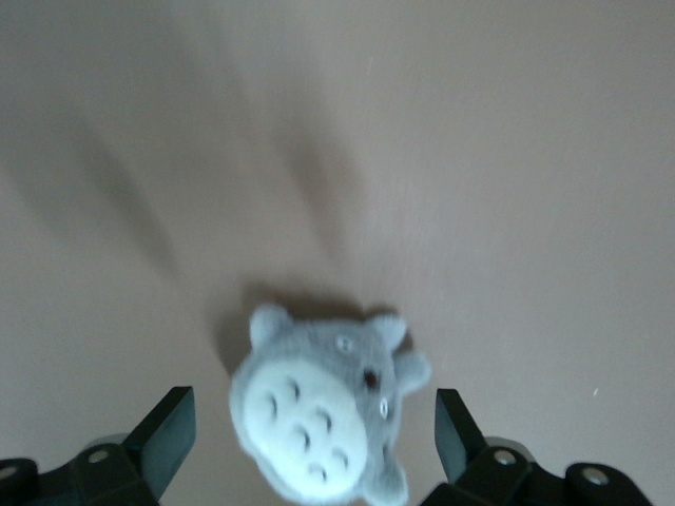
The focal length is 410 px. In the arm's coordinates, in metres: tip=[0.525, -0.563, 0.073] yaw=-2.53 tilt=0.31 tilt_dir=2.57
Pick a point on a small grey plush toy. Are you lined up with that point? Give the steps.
Small grey plush toy: at (320, 387)
Spot straight below the gripper: (310, 363)
Offset right in the image ~ 0.004 m
Offset up in the image ~ -0.009 m
Image right, in the arm's axes = (cos(yaw), sin(yaw)) = (cos(-2.53), sin(-2.53)) = (-0.819, -0.574)
Image up, in the arm's axes = (-sin(yaw), cos(yaw)) = (0.574, -0.819)
Move = offset right * image right + offset up * image up = 0.004 * (-0.819, -0.574) + (-0.009) * (0.574, -0.819) = (-0.008, 0.005) m
Target = tip + move = (0.525, -0.563) + (-0.008, 0.005) = (0.517, -0.558) m
Length of the move = sqrt((-0.008)**2 + 0.005**2) = 0.009 m
Lined up (within 0.02 m)? 0.009 < 0.02, so yes
